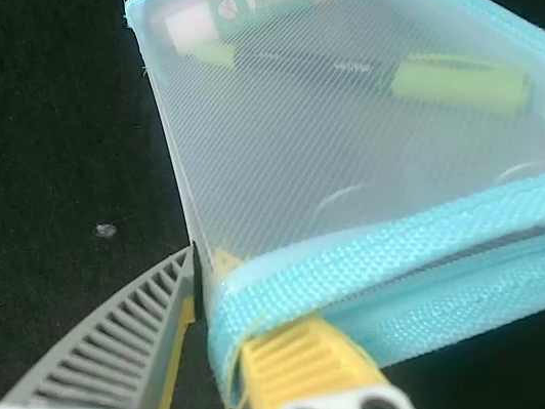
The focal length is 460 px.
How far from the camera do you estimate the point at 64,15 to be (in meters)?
0.306

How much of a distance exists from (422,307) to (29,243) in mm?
275

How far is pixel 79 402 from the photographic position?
3.18 inches

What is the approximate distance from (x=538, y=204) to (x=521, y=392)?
21.0 centimetres

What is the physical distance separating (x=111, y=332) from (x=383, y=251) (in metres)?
0.061

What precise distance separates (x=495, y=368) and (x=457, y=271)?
18.9 cm

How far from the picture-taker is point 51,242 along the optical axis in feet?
0.994

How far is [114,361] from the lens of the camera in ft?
0.293

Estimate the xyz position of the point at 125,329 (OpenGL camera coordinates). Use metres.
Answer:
(-0.032, -0.027, -0.100)

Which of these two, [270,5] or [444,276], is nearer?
[444,276]

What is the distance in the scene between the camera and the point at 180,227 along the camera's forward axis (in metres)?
0.292

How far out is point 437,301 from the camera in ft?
0.375

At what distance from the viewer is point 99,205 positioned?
0.299m

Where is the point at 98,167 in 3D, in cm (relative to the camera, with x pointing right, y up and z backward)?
(-11.3, 2.4, -30.0)

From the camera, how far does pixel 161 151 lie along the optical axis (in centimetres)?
29.6

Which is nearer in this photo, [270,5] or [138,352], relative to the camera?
[138,352]
